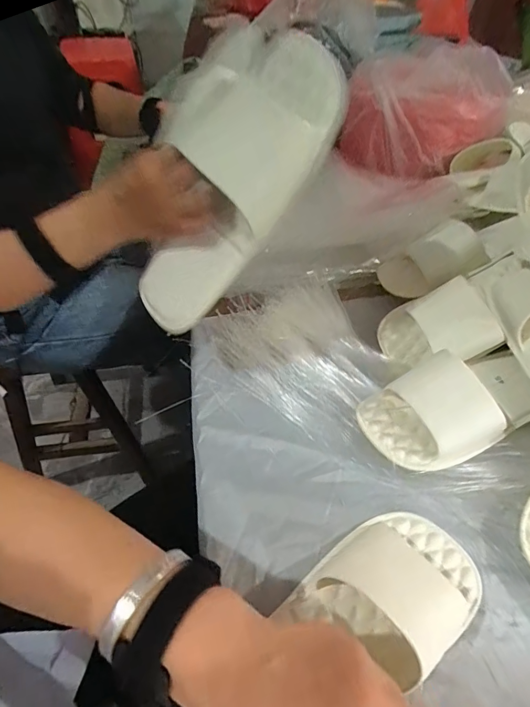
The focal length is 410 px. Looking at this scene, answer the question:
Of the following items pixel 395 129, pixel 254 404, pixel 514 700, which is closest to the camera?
pixel 514 700

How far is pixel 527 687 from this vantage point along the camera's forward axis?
294 mm

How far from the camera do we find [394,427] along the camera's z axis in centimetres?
40.6

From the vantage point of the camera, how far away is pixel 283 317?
496mm

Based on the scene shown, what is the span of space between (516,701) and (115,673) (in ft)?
1.167

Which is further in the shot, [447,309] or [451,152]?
[451,152]

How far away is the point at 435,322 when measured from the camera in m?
0.472

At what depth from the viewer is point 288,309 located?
0.499 metres

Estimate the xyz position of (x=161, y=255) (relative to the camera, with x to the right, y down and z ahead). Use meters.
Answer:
(-0.105, -0.100, 0.415)

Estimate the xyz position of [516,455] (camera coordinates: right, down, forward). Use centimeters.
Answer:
(24.5, 10.0, 39.8)

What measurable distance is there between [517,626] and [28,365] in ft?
2.240

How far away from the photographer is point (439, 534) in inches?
13.88

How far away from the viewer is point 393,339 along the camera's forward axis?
1.598ft

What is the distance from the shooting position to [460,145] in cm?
69.6

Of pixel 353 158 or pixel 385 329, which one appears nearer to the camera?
pixel 385 329

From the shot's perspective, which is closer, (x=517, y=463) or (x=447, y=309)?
(x=517, y=463)

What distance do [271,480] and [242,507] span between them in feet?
0.119

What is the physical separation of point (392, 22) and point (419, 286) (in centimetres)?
85.2

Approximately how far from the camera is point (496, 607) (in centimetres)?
32.5

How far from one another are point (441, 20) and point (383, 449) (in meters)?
1.484

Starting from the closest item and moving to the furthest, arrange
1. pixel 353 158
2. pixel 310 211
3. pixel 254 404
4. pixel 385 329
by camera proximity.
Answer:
pixel 254 404, pixel 385 329, pixel 310 211, pixel 353 158

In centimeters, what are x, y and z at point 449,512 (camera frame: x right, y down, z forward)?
(16.7, 14.5, 37.0)
